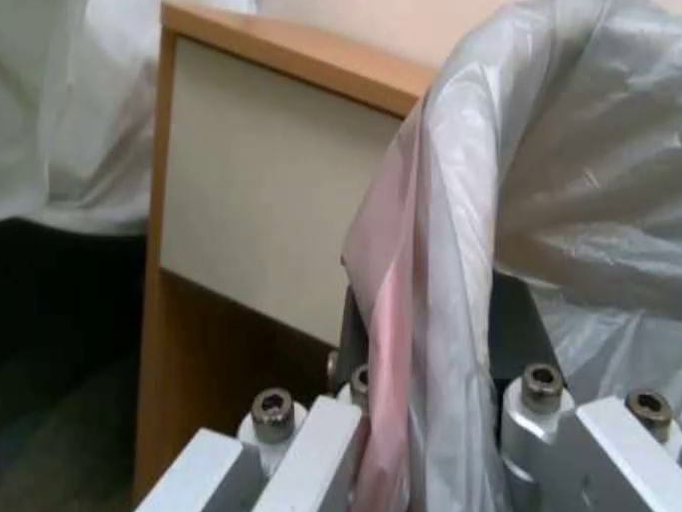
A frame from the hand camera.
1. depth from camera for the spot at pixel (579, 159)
approximately 11.7 centimeters
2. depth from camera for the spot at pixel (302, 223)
approximately 37.3 centimeters
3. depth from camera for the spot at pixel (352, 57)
approximately 42.2 centimeters
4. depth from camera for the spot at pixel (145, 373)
approximately 46.4 centimeters
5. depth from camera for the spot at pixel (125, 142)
approximately 44.5 centimeters
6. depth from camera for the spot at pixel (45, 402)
approximately 62.6 centimeters
